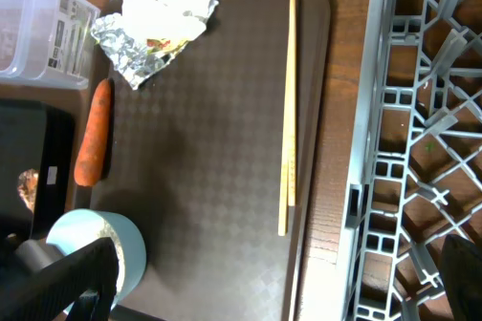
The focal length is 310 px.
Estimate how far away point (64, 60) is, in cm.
36.7
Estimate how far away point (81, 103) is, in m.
0.414
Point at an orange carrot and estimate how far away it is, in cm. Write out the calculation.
Location: (90, 160)
Edges: (84, 186), (109, 84)
Size in the image = sqrt((109 - 84)**2 + (186 - 84)**2) = 105 px
Actual size ~ 13.1 cm
Distance = focal length * actual size / size in the image = 310 * 13.1 / 105 = 38.7 cm
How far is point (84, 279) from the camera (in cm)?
7.5
